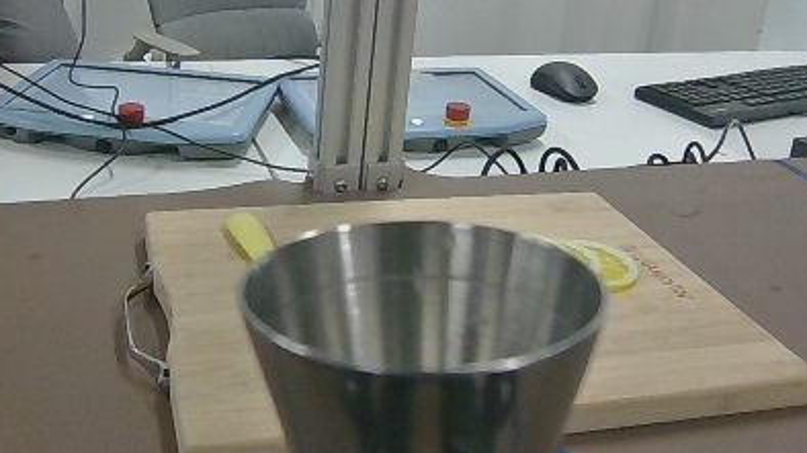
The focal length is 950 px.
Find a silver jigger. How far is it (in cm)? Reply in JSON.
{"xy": [422, 345], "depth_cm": 15.3}
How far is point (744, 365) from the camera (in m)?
0.497
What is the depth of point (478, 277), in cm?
15.0
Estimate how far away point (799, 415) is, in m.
0.490
